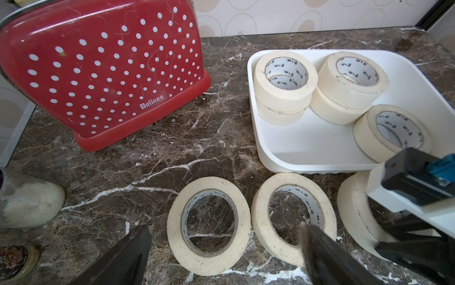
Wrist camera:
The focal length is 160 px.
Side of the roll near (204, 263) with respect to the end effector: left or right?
left
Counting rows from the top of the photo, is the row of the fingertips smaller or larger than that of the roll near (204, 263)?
Smaller.
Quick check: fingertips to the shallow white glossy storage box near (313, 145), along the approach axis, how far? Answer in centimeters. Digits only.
21.9
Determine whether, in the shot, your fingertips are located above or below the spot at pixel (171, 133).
Below.
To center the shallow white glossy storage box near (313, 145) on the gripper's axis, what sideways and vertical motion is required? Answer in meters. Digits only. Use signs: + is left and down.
(-0.176, 0.062)
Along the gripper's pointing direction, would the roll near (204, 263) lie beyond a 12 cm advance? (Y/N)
N.
